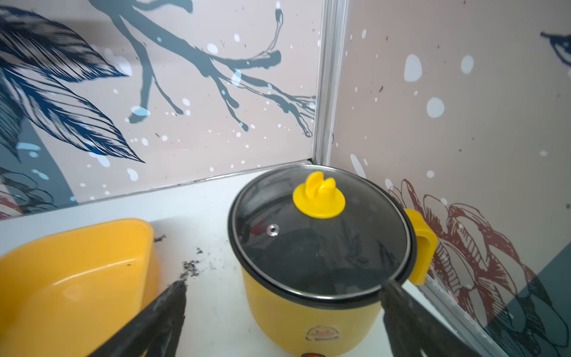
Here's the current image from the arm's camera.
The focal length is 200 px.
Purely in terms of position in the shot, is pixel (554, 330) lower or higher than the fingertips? lower
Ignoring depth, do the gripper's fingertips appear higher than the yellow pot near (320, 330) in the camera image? yes
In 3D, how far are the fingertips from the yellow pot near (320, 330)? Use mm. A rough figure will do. about 91 millimeters
